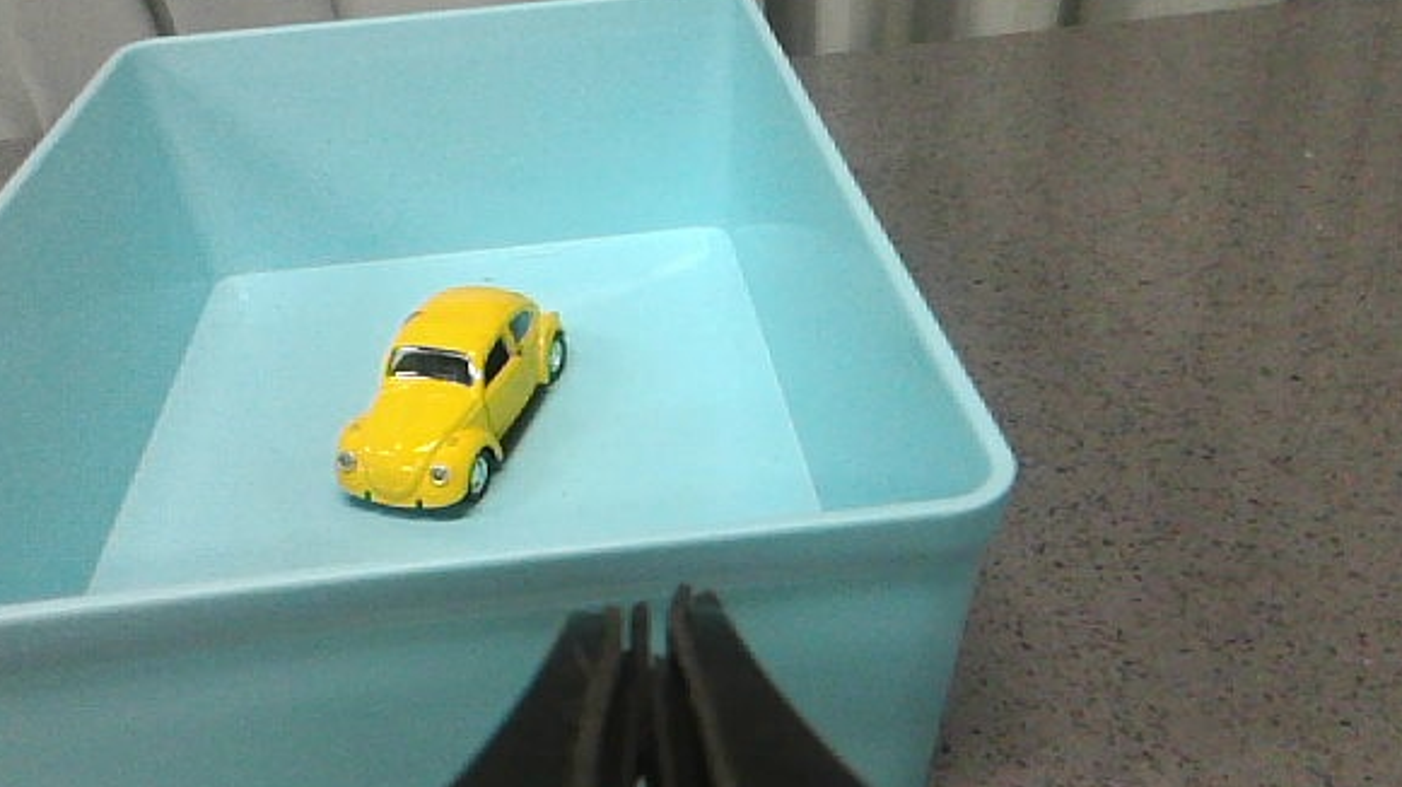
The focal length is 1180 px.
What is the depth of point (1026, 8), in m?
0.691
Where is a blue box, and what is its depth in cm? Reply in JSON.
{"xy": [174, 677], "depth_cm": 21.2}
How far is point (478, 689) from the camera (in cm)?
22.3
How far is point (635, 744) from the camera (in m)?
0.113
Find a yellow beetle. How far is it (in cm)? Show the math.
Location: (476, 351)
Opposite edges: (385, 363), (503, 434)
Size in the image = sqrt((503 - 385)^2 + (434 - 363)^2) = 138 px
True size ≈ 4.4 cm
Depth = focal length * true size / size in the image = 1180 * 4.4 / 138 = 37.6 cm
